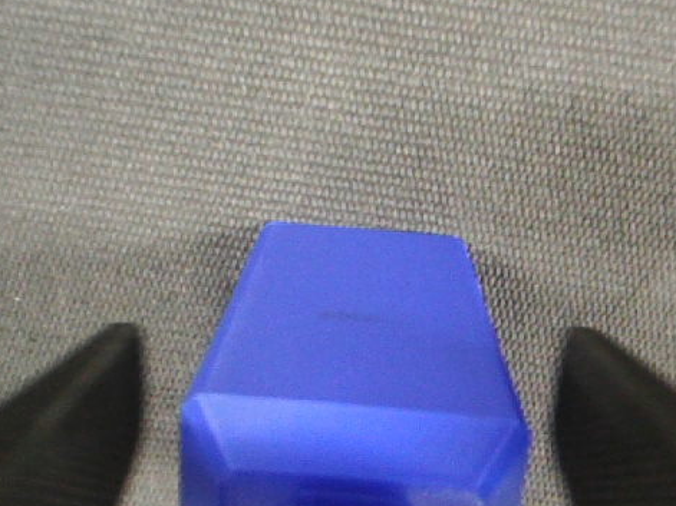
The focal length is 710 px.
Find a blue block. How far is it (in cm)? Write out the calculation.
Pixel: (355, 435)
Edges: (188, 394), (515, 394)
Size in the image = 515 - 188 = 327 px
Physical size ≈ 4.2 cm
Depth = focal length * physical size / size in the image = 710 * 4.2 / 327 = 9.1 cm
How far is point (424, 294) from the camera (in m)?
0.121
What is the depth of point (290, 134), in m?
0.154
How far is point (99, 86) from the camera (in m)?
0.153
